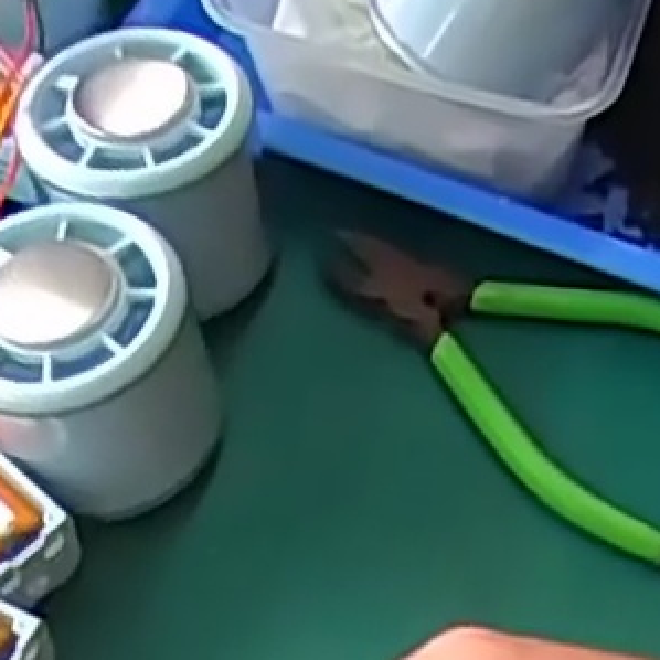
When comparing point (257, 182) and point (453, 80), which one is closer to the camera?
point (453, 80)

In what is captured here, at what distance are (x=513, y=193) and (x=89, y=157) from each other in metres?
0.11

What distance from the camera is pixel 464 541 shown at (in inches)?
15.07

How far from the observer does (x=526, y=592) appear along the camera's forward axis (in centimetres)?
37.8

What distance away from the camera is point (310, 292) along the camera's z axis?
42.2 cm

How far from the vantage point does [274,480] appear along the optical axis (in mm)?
395

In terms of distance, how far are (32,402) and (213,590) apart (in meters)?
0.07

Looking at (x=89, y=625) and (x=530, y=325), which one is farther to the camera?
(x=530, y=325)

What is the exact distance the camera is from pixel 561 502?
38.1 cm

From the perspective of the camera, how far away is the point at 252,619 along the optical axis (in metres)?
0.38

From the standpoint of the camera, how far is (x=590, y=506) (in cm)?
37.9

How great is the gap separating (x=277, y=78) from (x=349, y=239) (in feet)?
0.16

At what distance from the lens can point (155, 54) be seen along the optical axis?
0.40 m

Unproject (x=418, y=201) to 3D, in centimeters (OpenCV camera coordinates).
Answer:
(2.4, -3.5, 41.4)

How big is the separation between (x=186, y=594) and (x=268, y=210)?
0.373 ft

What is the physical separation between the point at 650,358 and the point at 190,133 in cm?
13.8

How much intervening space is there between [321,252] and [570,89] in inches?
3.31

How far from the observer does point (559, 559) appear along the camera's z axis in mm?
378

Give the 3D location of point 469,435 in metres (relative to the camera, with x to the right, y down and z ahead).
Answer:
(0.037, 0.028, 0.396)

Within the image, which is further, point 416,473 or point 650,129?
point 650,129

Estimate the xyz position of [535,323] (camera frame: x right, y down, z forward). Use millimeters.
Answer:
(57, -2, 418)
